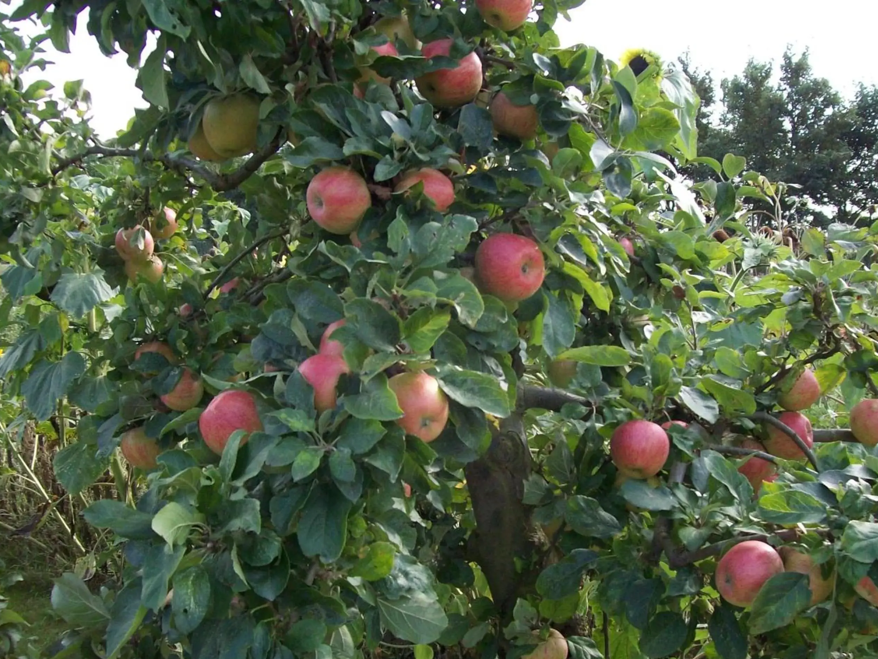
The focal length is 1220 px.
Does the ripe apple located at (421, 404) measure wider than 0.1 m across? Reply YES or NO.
NO
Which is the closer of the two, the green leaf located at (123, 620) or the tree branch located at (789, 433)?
The green leaf, by the look of it.
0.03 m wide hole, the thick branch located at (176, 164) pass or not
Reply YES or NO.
YES
